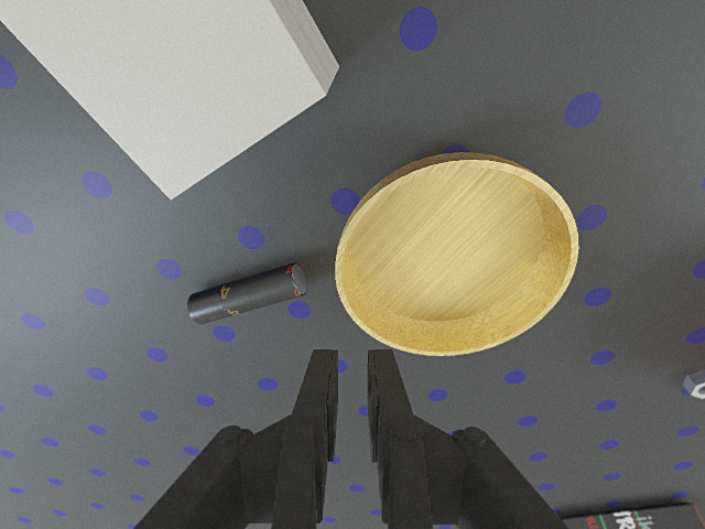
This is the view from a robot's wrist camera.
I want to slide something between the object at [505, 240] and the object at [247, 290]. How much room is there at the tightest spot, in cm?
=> 1.7
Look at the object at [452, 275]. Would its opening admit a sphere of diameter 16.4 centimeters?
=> no
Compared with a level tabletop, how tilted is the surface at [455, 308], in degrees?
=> 0
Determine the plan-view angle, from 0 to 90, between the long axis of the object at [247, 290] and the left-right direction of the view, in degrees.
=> 21
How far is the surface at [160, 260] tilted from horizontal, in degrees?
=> 0
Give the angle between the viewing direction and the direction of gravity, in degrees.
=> 35
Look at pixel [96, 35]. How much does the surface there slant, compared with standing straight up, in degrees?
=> 90
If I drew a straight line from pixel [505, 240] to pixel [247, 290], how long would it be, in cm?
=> 10.5
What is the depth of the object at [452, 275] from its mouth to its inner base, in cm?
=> 1.6
